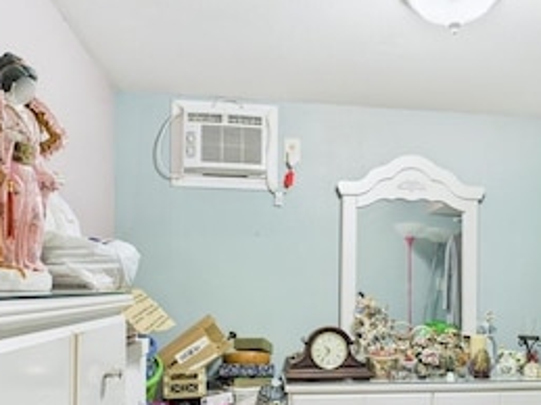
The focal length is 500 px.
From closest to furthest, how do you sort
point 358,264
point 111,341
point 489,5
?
point 111,341 → point 489,5 → point 358,264

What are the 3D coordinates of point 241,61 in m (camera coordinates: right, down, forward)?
(-0.11, -0.65, 2.56)

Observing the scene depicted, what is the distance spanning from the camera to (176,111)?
2.97 m

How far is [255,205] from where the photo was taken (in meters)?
2.97

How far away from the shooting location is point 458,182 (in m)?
2.99

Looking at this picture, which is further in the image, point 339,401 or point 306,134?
point 306,134

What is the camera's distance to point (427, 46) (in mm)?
2289

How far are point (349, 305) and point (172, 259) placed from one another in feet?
3.42

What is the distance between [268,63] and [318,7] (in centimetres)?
56

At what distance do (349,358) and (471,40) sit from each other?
5.24 feet

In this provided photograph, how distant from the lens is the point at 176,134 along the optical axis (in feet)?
9.75

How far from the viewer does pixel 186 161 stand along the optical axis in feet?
9.44

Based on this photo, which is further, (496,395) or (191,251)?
(191,251)

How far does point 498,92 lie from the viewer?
275cm

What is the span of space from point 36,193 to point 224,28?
1.47m

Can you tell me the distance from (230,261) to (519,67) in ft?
5.96

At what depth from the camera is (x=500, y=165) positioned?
9.94ft

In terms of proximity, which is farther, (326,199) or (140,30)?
(326,199)

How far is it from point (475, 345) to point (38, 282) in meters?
2.35

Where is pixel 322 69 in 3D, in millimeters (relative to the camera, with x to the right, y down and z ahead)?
(284, -631, 2590)

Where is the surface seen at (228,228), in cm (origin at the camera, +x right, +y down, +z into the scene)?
(-21, 17, 295)

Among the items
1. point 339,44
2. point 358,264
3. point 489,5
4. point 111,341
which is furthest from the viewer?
point 358,264

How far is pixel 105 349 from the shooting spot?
3.57 feet
